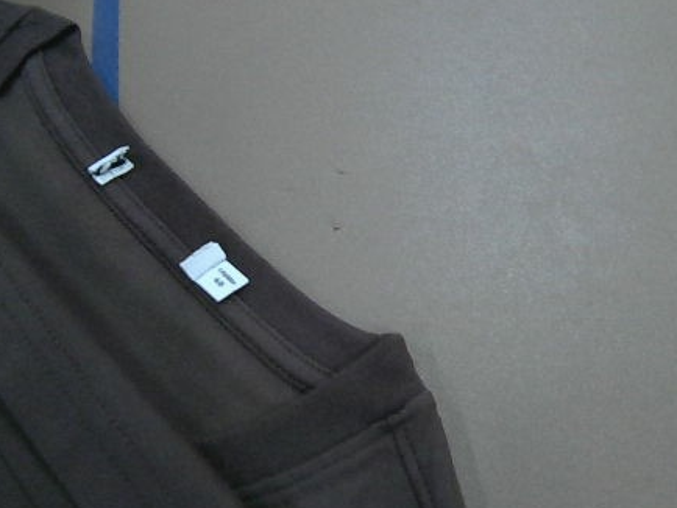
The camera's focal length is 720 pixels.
Operator: Depth to the surface at <333, 147>, please. Measure in metres. Digits only.
Robot: 0.244
Operator: Compared with the surface at <269, 106>, is the surface at <144, 398> closer to the camera? Answer yes or no.
Robot: yes
Operator: Along the viewing direction, how far away is the surface at <348, 38> in metres? Digits only.
Robot: 0.266
Operator: Work out how far the surface at <261, 356> is from the camera's viewpoint. Measure in metres. Digits only.
Robot: 0.212
Operator: Any idea how far the surface at <261, 356> is from the surface at <144, 398> in metres? Digits only.
Robot: 0.035
Operator: Estimate the true distance between the surface at <348, 38> and the surface at <333, 147>. Measure in metres. Digits only.
Robot: 0.048
Operator: What's the distance from my viewpoint to the surface at <242, 401> in metres? Digits only.
Robot: 0.206
Operator: Is the surface at <649, 356> in excess of 0.15 m from the lens? Answer yes or no.
Robot: yes
